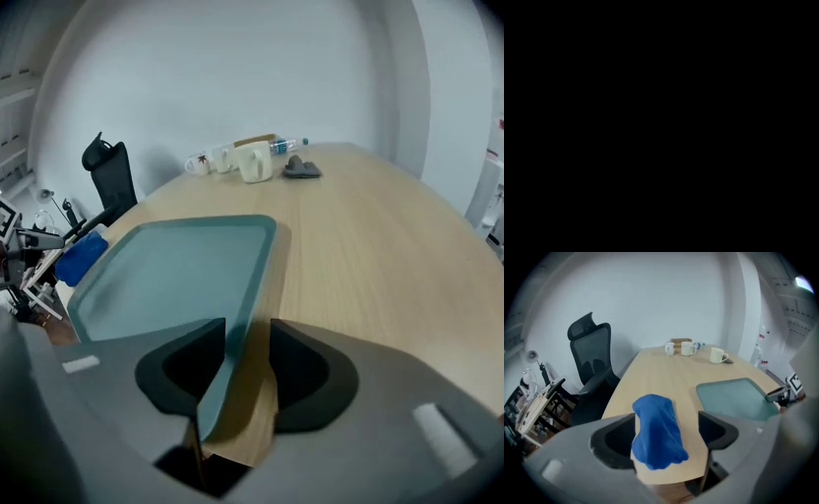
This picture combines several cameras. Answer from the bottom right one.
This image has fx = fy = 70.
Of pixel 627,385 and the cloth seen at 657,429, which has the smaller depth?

cloth seen at 657,429

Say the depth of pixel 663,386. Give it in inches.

11.8

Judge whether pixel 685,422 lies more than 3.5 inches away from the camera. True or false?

true

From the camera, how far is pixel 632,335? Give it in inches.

30.8

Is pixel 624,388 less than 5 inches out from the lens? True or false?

false

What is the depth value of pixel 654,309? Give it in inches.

25.3

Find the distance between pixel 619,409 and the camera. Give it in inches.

8.4

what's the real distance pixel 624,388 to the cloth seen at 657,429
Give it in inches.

9.7

